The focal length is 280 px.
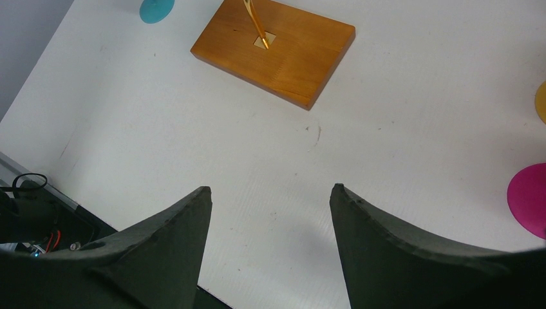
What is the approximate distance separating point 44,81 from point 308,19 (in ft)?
1.756

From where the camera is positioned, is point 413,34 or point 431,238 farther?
point 413,34

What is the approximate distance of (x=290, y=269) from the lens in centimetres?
31.6

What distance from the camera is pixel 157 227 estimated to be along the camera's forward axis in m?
0.088

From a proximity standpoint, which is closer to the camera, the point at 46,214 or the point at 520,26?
the point at 520,26

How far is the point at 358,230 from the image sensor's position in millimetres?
101

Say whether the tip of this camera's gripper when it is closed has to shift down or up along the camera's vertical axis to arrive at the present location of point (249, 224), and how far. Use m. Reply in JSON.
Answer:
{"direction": "down", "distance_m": 0.066}

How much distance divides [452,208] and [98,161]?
0.498 metres

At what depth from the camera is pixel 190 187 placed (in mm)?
383

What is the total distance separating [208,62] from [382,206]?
0.315 m

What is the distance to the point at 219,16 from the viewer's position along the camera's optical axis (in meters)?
0.426

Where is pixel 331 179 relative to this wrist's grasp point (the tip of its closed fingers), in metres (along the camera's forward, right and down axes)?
(0.179, 0.070, 0.009)

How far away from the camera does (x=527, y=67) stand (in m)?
0.298

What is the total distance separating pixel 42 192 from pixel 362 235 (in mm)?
555

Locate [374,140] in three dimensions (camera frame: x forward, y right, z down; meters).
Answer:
(0.326, 0.118, -0.019)

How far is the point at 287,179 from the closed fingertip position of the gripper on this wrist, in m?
0.197

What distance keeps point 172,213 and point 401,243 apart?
77 mm

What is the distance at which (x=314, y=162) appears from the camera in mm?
341

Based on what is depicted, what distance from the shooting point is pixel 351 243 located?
0.111 meters

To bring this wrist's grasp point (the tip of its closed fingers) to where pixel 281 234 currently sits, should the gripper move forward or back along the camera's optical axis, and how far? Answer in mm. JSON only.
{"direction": "forward", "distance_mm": 180}

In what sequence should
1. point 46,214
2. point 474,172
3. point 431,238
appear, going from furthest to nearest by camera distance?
1. point 46,214
2. point 474,172
3. point 431,238

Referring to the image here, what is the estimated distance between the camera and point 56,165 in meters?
0.476

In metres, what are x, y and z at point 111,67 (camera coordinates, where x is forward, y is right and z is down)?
(0.500, -0.295, -0.163)

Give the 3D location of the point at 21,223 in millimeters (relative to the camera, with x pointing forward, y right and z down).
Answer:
(386, -353, 93)

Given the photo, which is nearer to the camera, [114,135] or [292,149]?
[292,149]

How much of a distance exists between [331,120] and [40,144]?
523 mm

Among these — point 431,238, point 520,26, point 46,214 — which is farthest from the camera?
point 46,214
